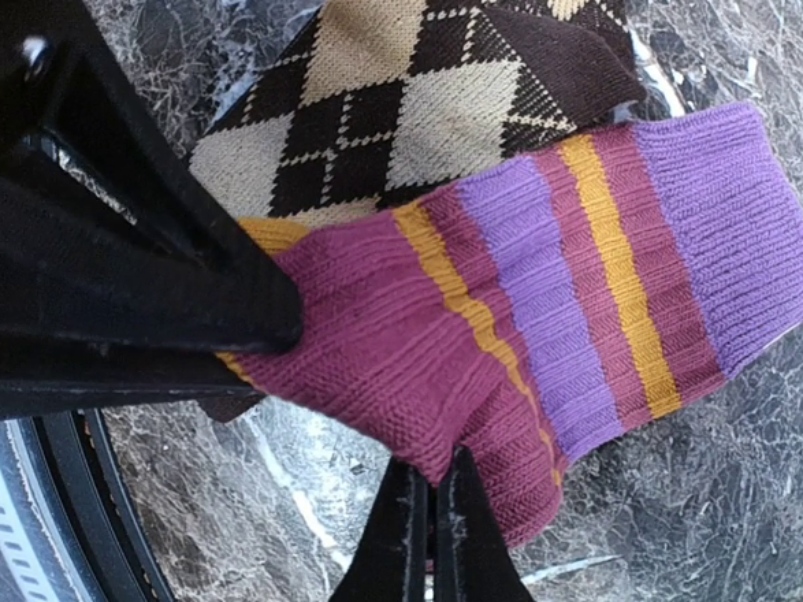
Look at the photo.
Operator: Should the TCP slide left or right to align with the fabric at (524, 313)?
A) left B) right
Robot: B
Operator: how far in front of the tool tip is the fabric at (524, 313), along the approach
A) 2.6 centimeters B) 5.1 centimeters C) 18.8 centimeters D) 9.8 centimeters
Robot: B
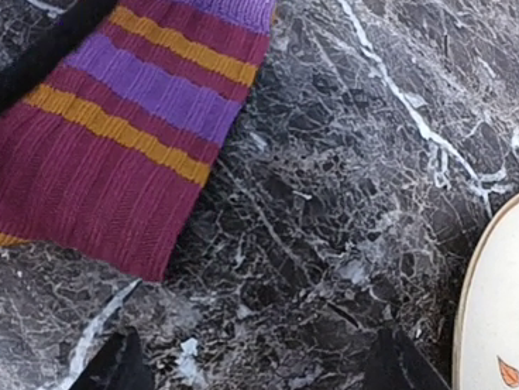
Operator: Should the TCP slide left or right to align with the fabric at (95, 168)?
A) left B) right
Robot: A
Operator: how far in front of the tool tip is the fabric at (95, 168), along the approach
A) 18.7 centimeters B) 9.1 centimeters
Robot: B
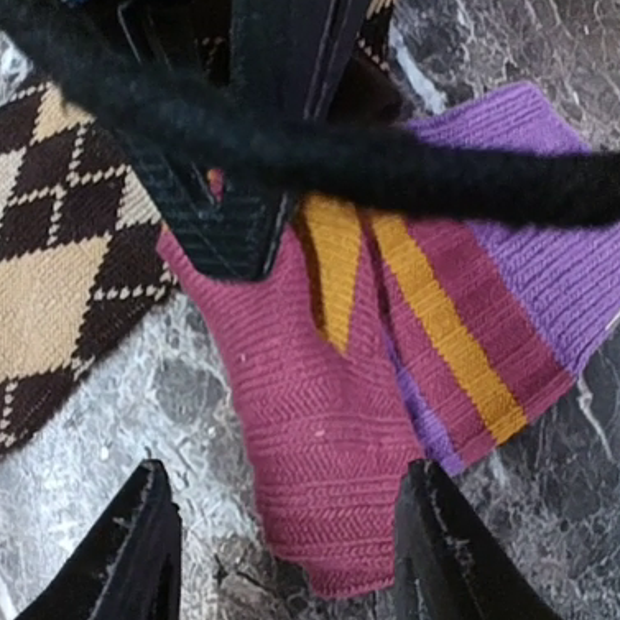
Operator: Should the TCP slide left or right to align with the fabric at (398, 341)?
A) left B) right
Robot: B
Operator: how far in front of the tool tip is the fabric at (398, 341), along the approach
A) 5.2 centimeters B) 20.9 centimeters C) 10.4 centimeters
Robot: A
